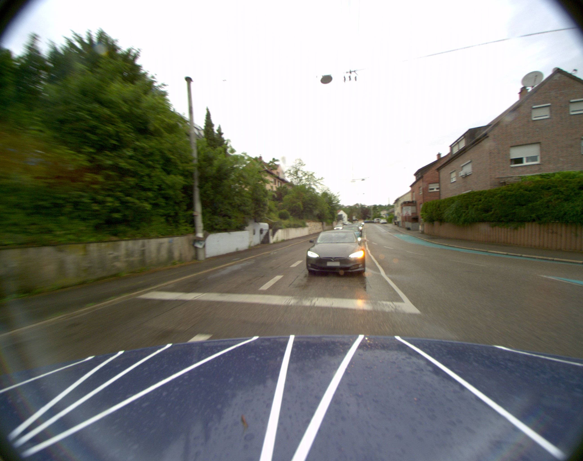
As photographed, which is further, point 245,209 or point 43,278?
point 245,209

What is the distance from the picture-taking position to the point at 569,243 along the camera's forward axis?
453 inches

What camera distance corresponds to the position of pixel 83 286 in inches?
246

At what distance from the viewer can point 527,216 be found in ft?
42.0

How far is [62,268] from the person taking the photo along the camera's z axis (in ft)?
19.0

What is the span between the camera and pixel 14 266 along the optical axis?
4.97 metres

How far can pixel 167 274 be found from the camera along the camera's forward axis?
8.11 metres

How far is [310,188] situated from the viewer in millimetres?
37862

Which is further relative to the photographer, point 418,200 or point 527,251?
point 418,200

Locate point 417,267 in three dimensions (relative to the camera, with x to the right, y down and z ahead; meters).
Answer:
(5.20, 1.42, 8.54)

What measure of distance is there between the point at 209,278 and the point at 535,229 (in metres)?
19.1

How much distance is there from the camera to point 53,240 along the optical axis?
5.84m

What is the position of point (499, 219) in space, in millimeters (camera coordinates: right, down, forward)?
(14510, -953, 14378)

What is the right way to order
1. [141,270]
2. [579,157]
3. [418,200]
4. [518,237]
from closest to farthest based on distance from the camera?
1. [141,270]
2. [518,237]
3. [579,157]
4. [418,200]

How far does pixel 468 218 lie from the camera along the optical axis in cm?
1650

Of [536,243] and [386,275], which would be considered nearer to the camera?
[386,275]

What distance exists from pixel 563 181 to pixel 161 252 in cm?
2401

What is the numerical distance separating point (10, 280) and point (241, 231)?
35.9 ft

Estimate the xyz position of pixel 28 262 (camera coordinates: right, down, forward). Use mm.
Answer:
(-6705, 751, 5203)

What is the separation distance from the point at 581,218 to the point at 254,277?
1718 cm

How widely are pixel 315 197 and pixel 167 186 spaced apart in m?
34.1

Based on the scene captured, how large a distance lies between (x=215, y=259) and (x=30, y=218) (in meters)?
7.04

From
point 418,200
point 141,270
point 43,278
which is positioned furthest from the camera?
point 418,200
